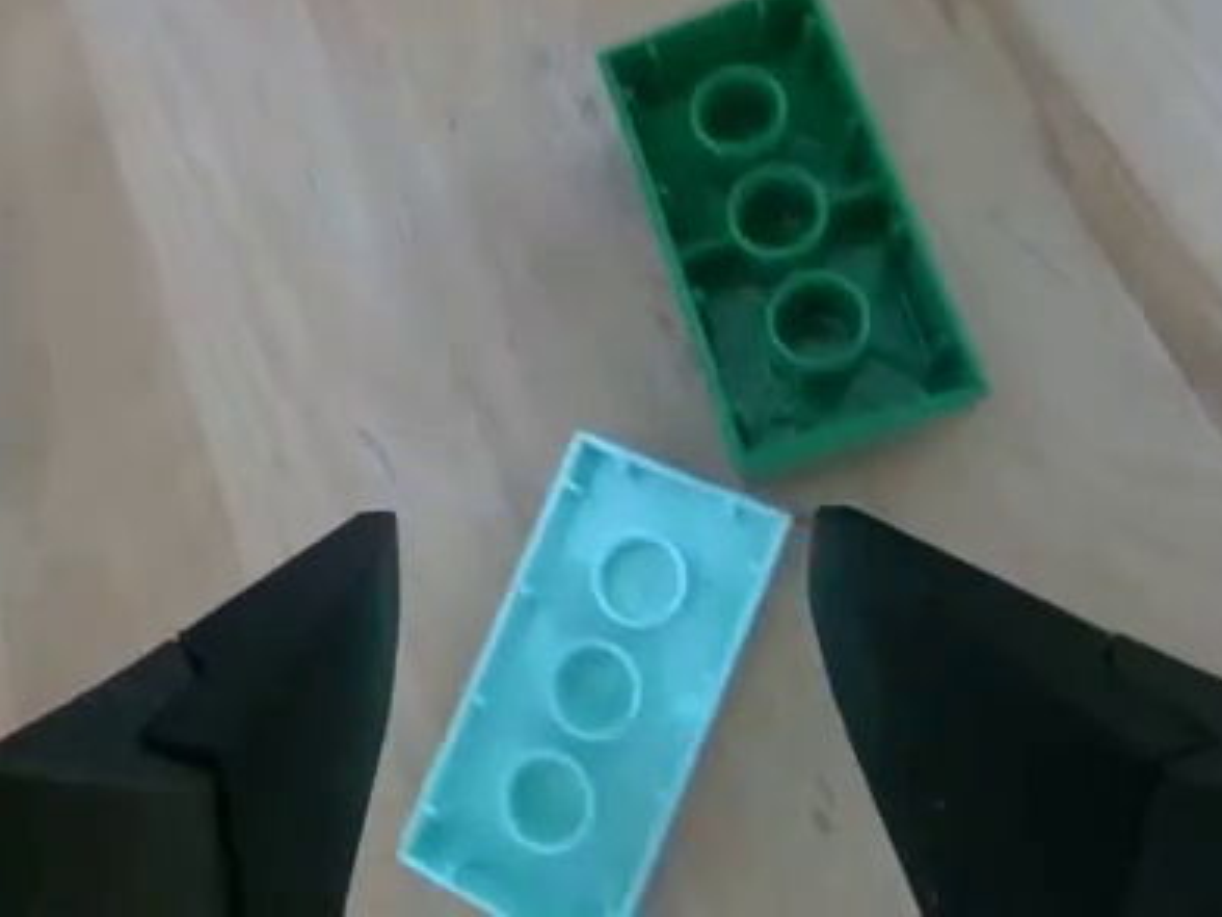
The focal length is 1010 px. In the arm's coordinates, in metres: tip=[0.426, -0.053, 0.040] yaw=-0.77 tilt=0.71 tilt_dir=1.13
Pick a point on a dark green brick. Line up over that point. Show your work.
Dark green brick: pixel (793, 216)
Where the gripper would land: (639, 571)
Error right in the picture ≈ 0.024 m
Error up in the picture ≈ 0.047 m
Picture right, in the arm's axes = (cos(yaw), sin(yaw)) = (cos(-0.77), sin(-0.77)) = (0.718, -0.696)
Picture up, in the arm's axes = (-sin(yaw), cos(yaw)) = (0.696, 0.718)
Move = error right × picture right + error up × picture up = 0.024 × (0.718, -0.696) + 0.047 × (0.696, 0.718) = (0.050, 0.017) m
New position = tip + move = (0.426, -0.053) + (0.050, 0.017) = (0.476, -0.036) m
Distance to move = √(0.050² + 0.017²) = 0.053 m
Lined up before the move (within 0.02 m)? 0.053 ≥ 0.02, so no
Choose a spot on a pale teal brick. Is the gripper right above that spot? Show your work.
Pale teal brick: pixel (596, 693)
Where the gripper would land: (639, 571)
Error right in the picture ≈ -0.007 m
Error up in the picture ≈ -0.016 m
Picture right, in the arm's axes = (cos(yaw), sin(yaw)) = (cos(-0.77), sin(-0.77)) = (0.718, -0.696)
Picture up, in the arm's axes = (-sin(yaw), cos(yaw)) = (0.696, 0.718)
Move = error right × picture right + error up × picture up = -0.007 × (0.718, -0.696) + (-0.016) × (0.696, 0.718) = (-0.016, -0.007) m
New position = tip + move = (0.426, -0.053) + (-0.016, -0.007) = (0.410, -0.060) m
Distance to move = √((-0.016)² + (-0.007)²) = 0.017 m
Lined up (within 0.02 m)? 0.017 < 0.02, so yes
